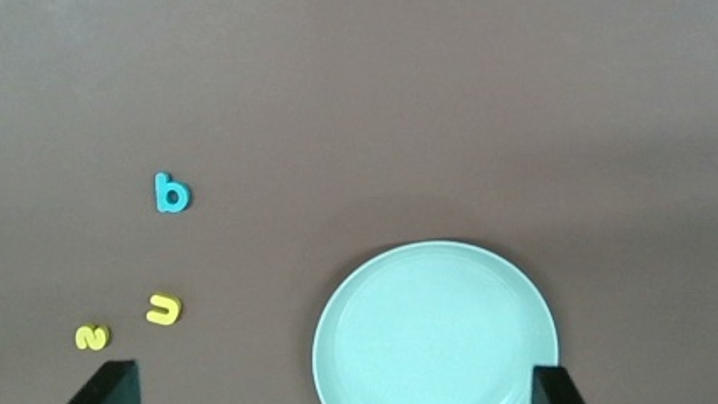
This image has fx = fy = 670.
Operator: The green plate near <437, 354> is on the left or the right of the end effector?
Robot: Right
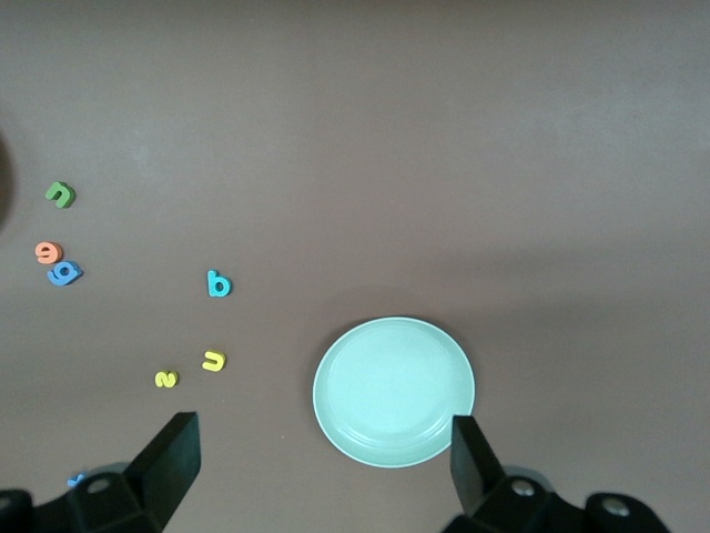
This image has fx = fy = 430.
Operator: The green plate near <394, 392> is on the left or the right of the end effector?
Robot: Right
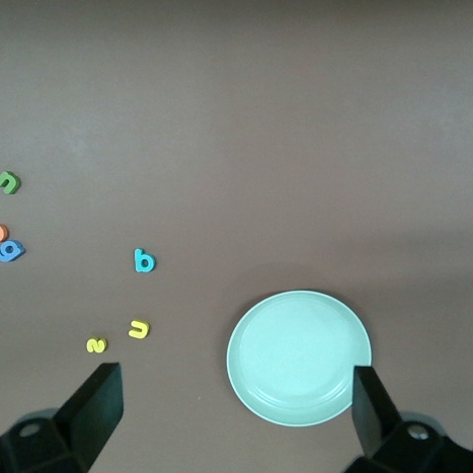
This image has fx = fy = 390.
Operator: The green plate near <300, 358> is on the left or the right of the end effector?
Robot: Right
